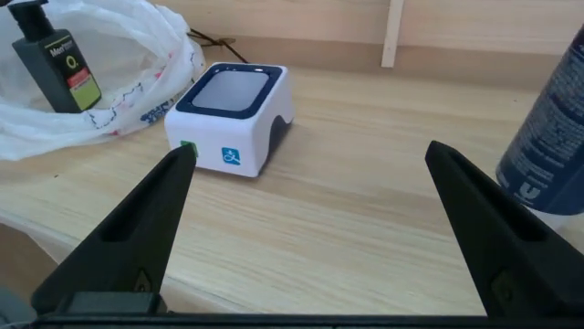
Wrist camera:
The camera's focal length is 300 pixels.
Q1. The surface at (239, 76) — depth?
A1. roughly 12.3 inches

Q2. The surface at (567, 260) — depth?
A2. roughly 2.7 inches

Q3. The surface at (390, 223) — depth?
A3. roughly 9.5 inches

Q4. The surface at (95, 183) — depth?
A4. roughly 12.0 inches

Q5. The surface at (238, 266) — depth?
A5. roughly 8.8 inches

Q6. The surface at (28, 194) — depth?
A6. roughly 11.8 inches

